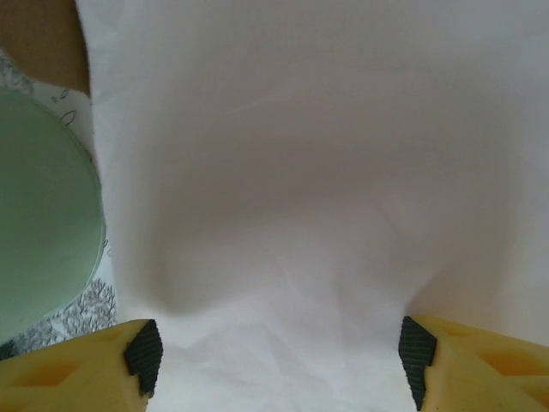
Question: Depth reading at the spot at (371, 305)? Round it.
Answer: 4 inches

Question: how about the napkins located at (292, 172), is it farther than 7 inches from the camera
Answer yes or no.
Answer: no

Question: In this photo, does the spot at (335, 14) lie less than 2 inches from the point the shot was taken from? Answer yes or no.
Answer: no

Question: From this vantage point, how far off is the spot at (231, 148)? Round it.
Answer: 4 inches

Question: Calculate the distance from the spot at (214, 259) to the spot at (335, 14). Round it.
Answer: 3 inches

Question: Taking depth into account, what's the distance between the napkins located at (292, 172) and the spot at (108, 220)? Round it.
Answer: 2 inches

Question: Along the viewing direction, how far away is the spot at (214, 259)? Round it.
Answer: 4 inches

Question: how far between the spot at (231, 148) and the spot at (454, 202)
Round it.
Answer: 2 inches

